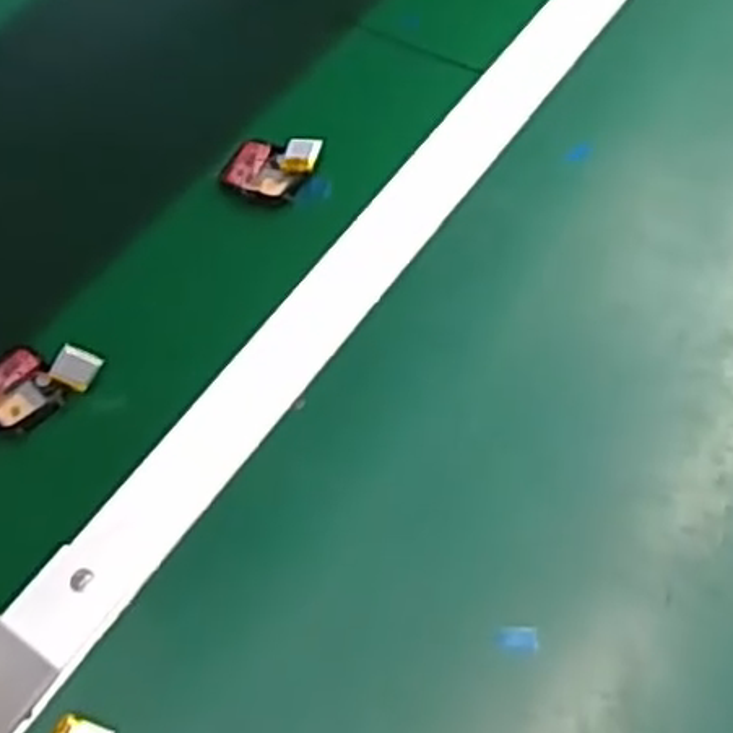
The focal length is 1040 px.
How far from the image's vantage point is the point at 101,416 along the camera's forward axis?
0.54 m

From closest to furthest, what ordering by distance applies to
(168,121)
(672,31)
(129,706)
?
(129,706)
(672,31)
(168,121)

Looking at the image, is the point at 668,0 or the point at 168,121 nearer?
the point at 668,0

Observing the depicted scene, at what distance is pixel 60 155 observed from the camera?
765mm

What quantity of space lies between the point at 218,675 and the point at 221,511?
0.07 m

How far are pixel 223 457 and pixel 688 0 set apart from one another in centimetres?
40.3

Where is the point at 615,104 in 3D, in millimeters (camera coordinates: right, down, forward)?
(144, -151, 584)

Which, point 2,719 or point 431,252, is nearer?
point 2,719

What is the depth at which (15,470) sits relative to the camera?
514 millimetres

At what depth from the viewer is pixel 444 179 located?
0.56m

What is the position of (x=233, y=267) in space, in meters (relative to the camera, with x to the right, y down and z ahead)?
(-0.071, -0.055, 0.572)

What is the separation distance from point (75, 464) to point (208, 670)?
129mm

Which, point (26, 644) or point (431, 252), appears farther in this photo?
point (431, 252)

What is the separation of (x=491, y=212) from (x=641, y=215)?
7.9 cm

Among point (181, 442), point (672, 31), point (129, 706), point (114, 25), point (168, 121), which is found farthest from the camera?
point (168, 121)

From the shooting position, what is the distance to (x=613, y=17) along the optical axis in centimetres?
62.6

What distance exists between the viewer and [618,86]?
59.2cm

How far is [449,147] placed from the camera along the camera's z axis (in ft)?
1.89

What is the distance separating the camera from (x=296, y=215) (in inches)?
22.90

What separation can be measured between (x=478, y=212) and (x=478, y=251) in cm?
2.6

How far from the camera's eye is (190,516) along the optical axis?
48.6 centimetres

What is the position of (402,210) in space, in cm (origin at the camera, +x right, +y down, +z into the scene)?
(2.0, -8.4, 55.3)

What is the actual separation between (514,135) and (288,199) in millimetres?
132
